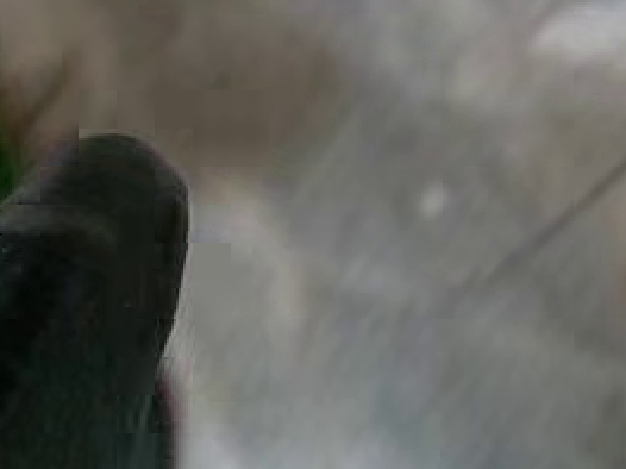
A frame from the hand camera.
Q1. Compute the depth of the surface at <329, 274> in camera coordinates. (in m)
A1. approx. 0.705 meters

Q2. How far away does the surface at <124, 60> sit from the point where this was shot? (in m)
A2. approx. 0.780 meters

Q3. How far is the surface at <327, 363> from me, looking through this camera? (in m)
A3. approx. 0.708 meters

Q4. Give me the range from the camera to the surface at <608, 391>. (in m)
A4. approx. 0.649 meters

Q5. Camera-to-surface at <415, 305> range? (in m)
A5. approx. 0.687 meters

